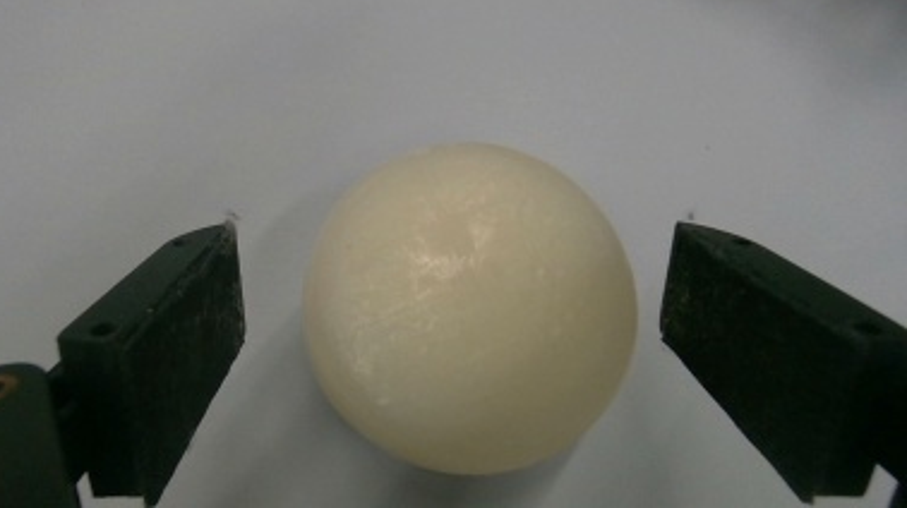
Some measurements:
How far is the cream ball seen at x=471, y=286 from where the picture was taken? 10.0 centimeters
Set the gripper width for the cream ball seen at x=471, y=286: how wide is it? 6.5 centimeters
